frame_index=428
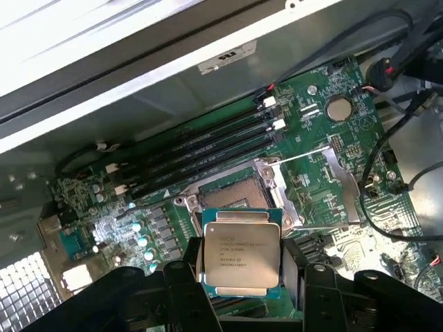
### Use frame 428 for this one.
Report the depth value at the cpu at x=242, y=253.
About 139 millimeters from the camera.

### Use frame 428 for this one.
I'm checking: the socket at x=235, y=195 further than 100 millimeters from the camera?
yep

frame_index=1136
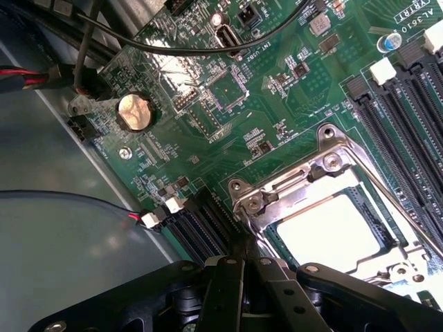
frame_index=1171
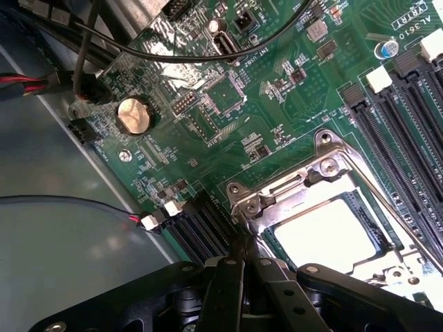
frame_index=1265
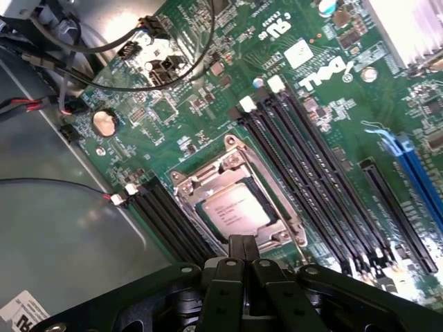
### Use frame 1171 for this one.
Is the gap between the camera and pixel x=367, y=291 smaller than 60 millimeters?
nope

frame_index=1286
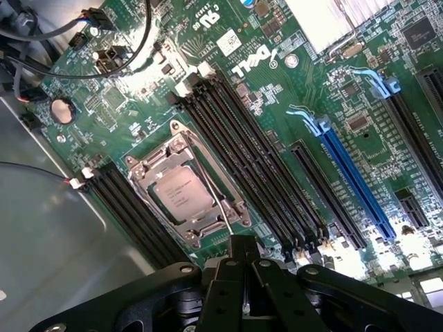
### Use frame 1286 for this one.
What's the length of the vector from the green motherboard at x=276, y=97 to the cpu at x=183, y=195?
They're about 104 millimeters apart.

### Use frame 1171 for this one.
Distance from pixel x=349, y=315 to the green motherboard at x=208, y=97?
Just about 113 millimeters.

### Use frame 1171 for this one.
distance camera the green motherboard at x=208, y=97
Estimated at 143 millimeters.

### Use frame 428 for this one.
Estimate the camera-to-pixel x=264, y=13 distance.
About 92 millimeters from the camera.

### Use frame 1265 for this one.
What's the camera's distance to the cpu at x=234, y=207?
Depth: 207 millimeters.

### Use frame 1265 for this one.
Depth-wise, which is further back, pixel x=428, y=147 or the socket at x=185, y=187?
The socket at x=185, y=187 is more distant.

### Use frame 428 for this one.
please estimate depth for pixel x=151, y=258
It's 254 millimeters away.

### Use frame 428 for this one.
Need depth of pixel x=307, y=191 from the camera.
It's 245 millimeters away.

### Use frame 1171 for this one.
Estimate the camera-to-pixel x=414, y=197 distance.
Looks like 130 millimeters.

